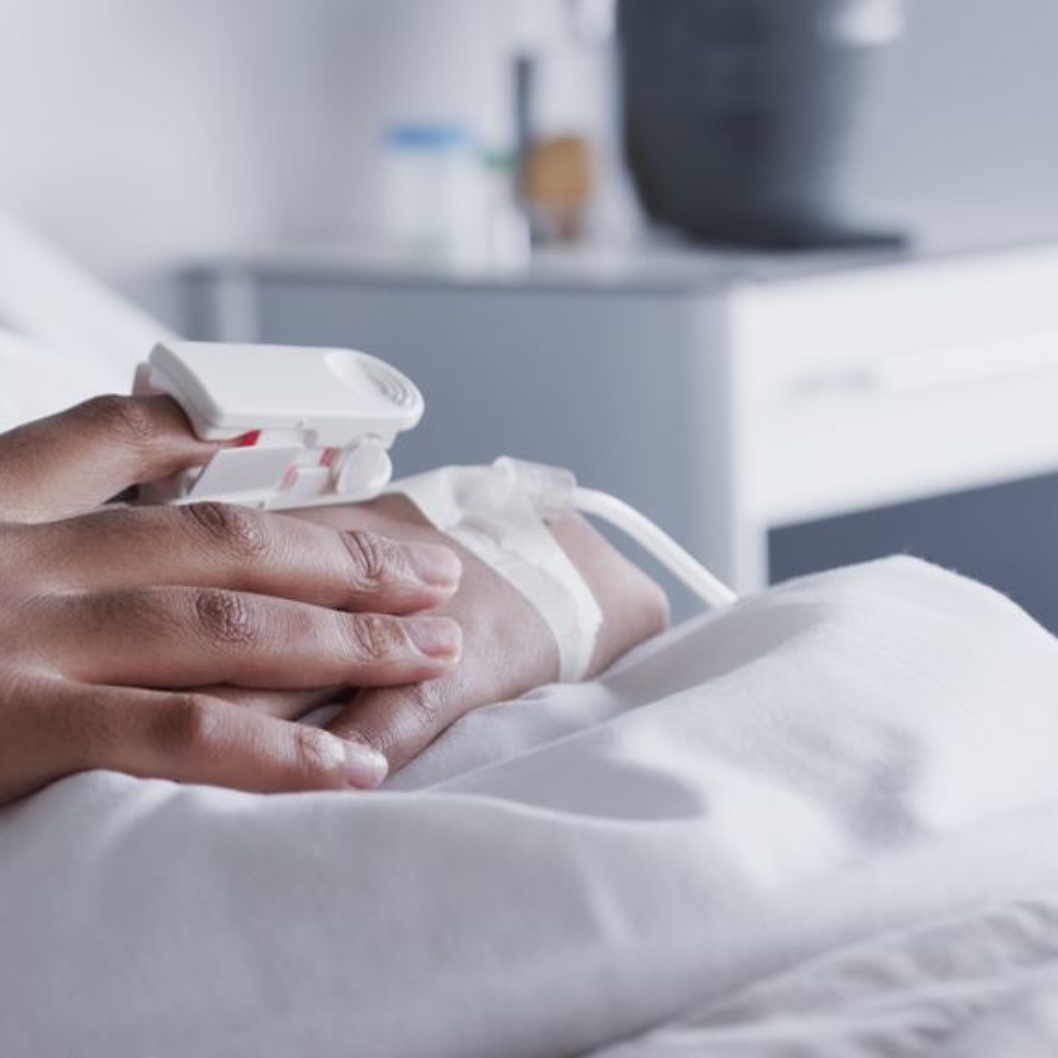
the surface at column 771, row 412 ↔ the blurred bottle at column 437, row 193 distance - 0.41 metres
the blurred bottle at column 437, row 193 z distance from camera - 1.92 metres
measured depth of the surface at column 719, row 745 - 0.79 metres
